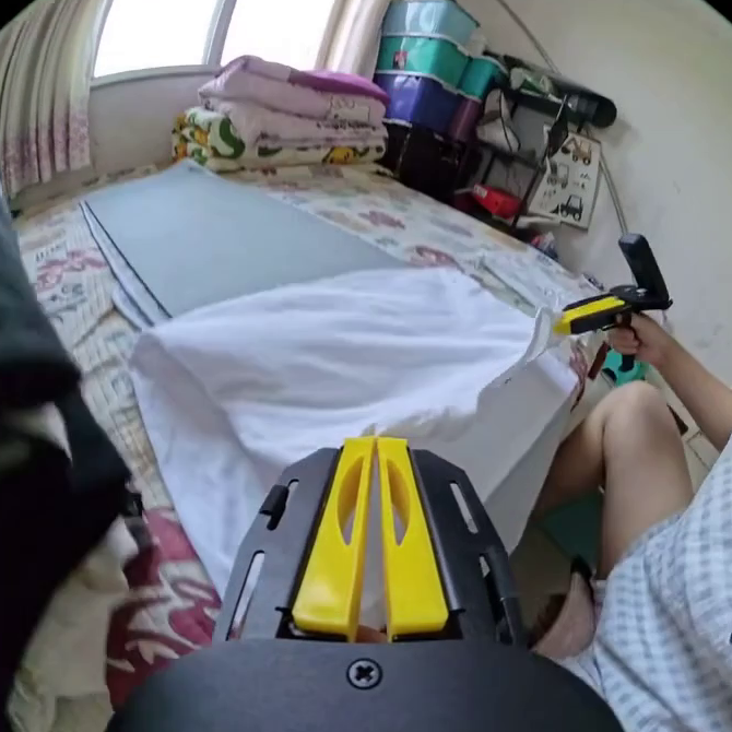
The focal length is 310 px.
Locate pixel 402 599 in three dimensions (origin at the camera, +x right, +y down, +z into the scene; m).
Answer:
(0.008, 0.052, 0.055)

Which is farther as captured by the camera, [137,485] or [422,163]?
[422,163]

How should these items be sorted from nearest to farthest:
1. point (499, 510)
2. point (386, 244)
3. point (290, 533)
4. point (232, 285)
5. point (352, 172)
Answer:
1. point (290, 533)
2. point (499, 510)
3. point (232, 285)
4. point (386, 244)
5. point (352, 172)

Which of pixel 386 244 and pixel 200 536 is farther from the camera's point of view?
pixel 386 244

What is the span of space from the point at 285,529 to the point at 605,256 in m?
2.674

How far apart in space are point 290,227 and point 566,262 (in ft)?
7.253

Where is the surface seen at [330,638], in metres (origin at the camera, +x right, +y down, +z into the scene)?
(-0.008, 0.058, 0.049)

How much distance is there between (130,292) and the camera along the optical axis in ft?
1.410

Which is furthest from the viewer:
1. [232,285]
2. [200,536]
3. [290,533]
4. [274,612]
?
[232,285]

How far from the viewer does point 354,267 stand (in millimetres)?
601

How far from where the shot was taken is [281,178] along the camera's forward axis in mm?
1181

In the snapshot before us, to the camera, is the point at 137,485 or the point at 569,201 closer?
the point at 137,485

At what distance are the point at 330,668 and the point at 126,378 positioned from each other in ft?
1.378

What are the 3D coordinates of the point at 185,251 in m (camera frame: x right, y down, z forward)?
(-0.352, -0.241, 0.538)

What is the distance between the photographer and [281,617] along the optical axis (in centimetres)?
5.0

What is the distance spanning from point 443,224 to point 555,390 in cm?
88.6

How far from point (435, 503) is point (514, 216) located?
8.061ft

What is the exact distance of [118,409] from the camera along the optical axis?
28.9cm

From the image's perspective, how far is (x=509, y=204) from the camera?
1917 millimetres

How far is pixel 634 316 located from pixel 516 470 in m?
0.294

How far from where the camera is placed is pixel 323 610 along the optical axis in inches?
2.07

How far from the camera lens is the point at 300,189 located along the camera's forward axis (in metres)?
1.067

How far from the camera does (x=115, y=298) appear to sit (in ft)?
1.393
